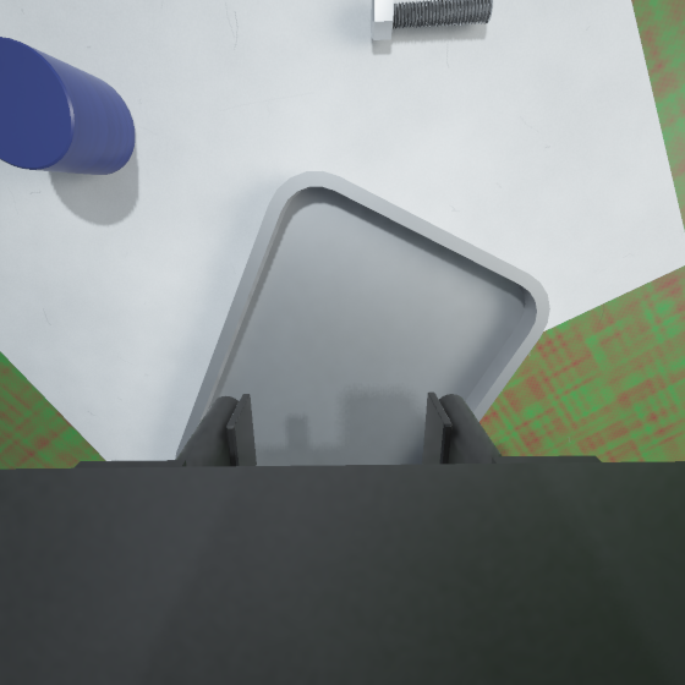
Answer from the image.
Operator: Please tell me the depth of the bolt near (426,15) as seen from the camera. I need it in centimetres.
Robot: 13.8 cm
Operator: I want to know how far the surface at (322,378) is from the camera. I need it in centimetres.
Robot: 20.0 cm
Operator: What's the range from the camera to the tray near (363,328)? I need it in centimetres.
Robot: 18.9 cm
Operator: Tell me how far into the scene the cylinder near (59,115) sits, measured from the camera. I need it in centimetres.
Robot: 12.5 cm
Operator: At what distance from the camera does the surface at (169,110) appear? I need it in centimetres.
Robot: 15.8 cm
